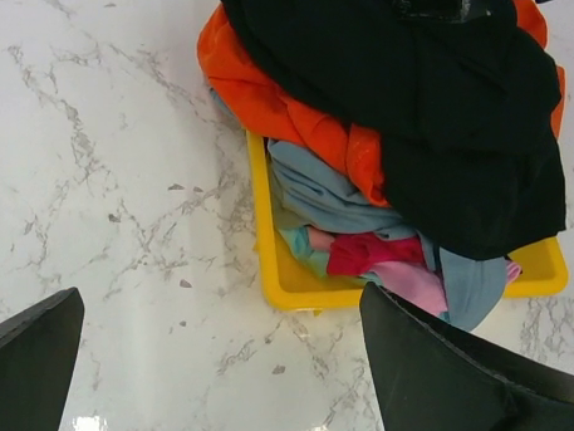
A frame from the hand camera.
What sign is the black cloth at x=460, y=98's horizontal offset from centre if rightward counts as positive, positive or negative?
[1] negative [2] positive
-> [2]
Dragging the black cloth at x=460, y=98 to the left in the image: away from the centre or toward the centre?
[1] away from the centre [2] toward the centre
-> [2]
